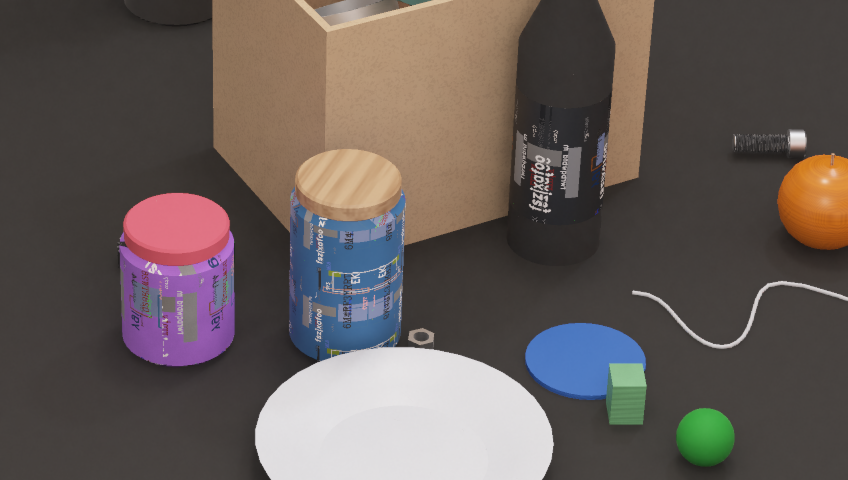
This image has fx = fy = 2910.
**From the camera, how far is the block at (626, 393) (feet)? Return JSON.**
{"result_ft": 7.1}

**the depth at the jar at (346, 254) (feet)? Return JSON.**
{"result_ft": 7.1}

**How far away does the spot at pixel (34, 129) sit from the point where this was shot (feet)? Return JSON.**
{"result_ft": 8.2}

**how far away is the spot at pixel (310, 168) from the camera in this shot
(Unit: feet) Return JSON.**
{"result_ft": 7.1}

